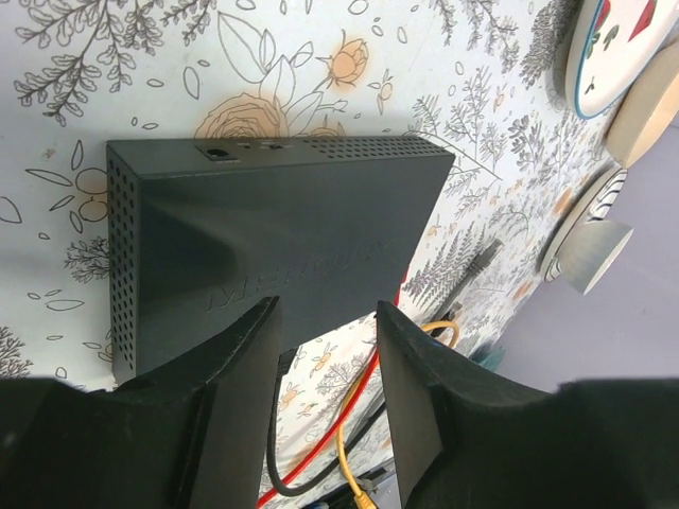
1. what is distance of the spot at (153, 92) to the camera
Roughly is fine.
12 cm
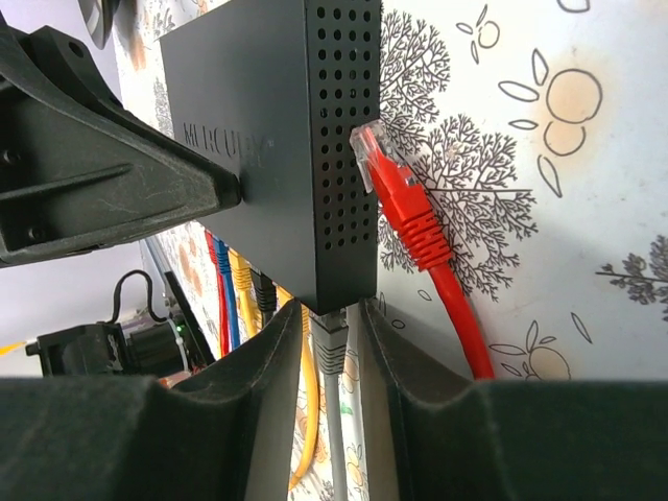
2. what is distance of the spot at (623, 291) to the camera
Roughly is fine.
8 cm
